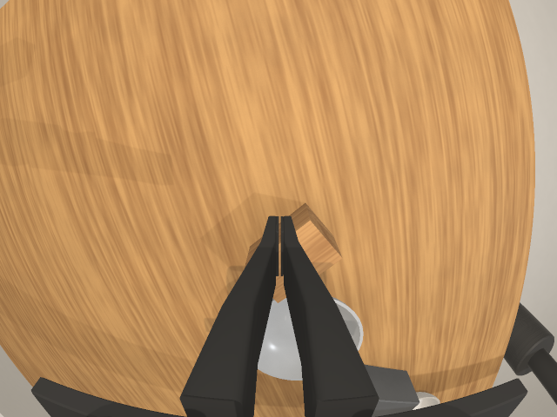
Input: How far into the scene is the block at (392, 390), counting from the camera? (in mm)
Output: 263
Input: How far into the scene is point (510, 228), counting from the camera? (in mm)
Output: 242
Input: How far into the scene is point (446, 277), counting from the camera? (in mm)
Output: 260
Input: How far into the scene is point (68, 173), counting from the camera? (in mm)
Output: 231
